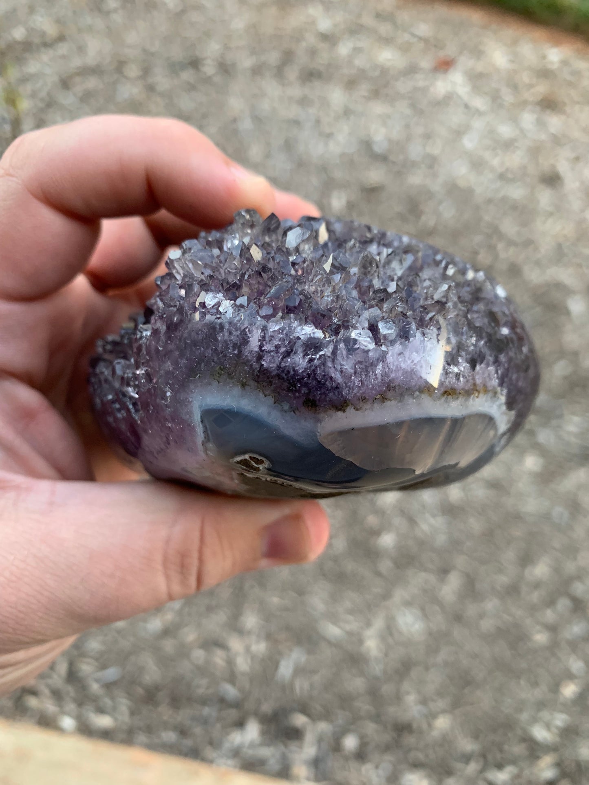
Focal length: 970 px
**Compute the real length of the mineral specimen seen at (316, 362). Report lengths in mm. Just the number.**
98

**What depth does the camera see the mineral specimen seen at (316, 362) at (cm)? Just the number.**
20.6

